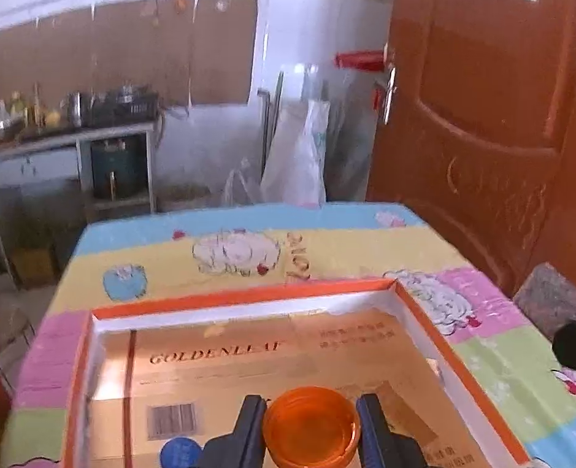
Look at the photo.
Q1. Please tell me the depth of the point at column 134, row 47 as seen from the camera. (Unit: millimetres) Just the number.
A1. 1756

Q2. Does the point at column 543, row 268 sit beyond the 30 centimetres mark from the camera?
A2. no

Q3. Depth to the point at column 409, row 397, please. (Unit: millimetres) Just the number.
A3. 265

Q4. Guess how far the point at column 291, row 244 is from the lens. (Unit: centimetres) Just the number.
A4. 49.4

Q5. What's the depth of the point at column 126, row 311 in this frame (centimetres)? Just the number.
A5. 30.7

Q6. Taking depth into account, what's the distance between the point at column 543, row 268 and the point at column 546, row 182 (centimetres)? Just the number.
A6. 59.5

